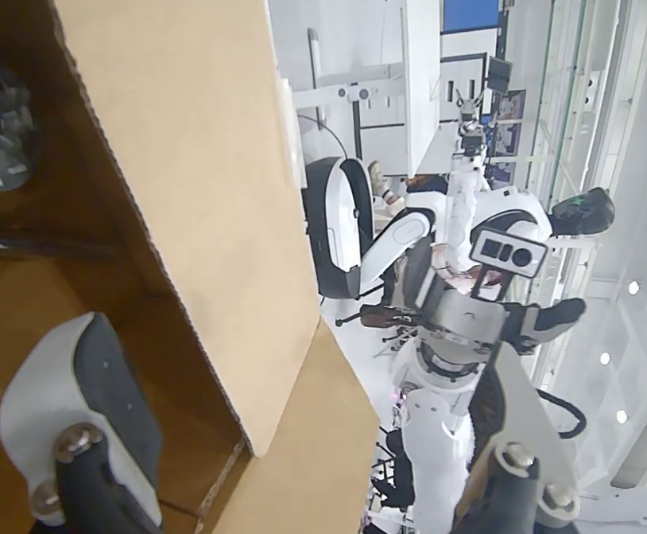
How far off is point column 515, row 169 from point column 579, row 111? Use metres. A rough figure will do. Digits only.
1.13
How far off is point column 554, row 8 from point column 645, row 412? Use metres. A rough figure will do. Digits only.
6.16
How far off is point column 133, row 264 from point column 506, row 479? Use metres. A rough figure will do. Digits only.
0.29
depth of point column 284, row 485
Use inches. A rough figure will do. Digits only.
7
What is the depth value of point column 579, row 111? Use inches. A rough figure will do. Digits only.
235
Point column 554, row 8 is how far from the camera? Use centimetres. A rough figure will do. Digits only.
565
